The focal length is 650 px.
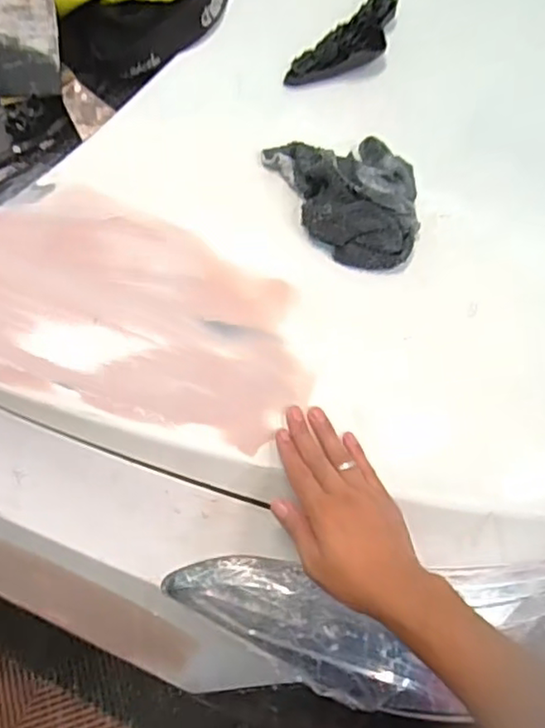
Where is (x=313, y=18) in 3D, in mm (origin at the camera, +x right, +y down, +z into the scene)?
(47, -397, 764)

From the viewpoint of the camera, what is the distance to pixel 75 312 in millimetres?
592

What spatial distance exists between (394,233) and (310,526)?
0.289 meters

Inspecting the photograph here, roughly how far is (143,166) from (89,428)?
273mm

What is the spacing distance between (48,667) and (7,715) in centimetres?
11.3

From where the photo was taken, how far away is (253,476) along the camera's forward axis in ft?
1.923

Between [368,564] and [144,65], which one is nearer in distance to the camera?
[368,564]

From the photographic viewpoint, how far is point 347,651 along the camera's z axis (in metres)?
0.602

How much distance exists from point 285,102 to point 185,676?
0.631 m

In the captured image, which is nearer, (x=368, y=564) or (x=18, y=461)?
(x=368, y=564)

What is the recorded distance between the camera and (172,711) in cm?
127.2

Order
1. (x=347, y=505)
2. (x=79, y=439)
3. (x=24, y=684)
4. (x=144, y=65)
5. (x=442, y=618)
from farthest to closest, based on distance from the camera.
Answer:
(x=24, y=684)
(x=144, y=65)
(x=79, y=439)
(x=347, y=505)
(x=442, y=618)

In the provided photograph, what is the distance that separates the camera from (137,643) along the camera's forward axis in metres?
0.696

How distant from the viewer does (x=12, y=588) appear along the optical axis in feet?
2.275

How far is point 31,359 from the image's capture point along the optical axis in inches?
22.75

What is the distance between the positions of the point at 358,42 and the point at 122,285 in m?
0.386

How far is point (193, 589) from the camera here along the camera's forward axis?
2.019 feet

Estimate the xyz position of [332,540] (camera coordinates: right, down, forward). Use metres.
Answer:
(0.047, 0.137, 0.503)

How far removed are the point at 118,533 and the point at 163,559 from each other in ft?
0.164

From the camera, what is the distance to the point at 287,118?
698 millimetres

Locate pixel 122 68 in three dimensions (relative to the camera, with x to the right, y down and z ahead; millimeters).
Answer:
(-162, -319, 716)

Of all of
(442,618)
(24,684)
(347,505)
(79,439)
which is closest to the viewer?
(442,618)

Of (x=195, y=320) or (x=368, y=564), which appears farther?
(x=195, y=320)
